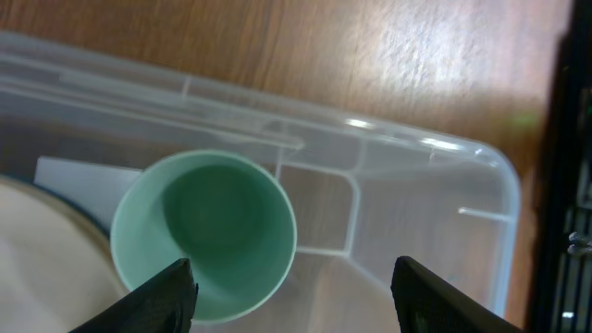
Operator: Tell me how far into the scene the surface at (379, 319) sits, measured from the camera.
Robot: The surface at (379, 319) sits about 27.4 centimetres away.
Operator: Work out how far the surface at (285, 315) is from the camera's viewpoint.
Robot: Around 25.2 centimetres.
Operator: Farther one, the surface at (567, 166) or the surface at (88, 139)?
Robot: The surface at (567, 166), by depth.
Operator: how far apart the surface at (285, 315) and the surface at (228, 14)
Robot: About 25.2 centimetres apart.
